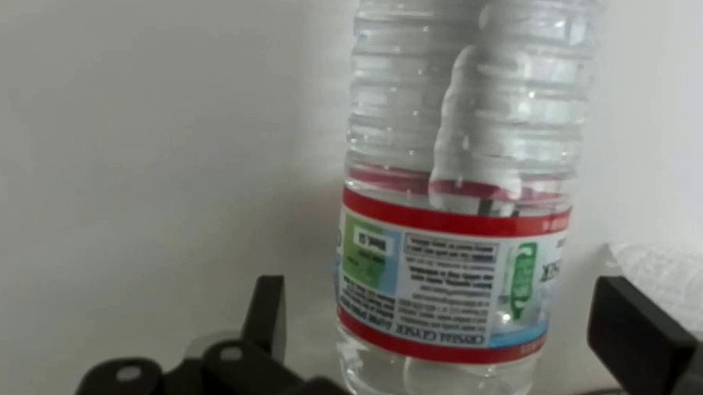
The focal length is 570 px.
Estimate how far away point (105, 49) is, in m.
0.19
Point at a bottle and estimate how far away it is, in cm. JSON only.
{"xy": [477, 19], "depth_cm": 12.6}
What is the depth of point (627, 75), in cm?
19.2
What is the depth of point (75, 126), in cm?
19.6
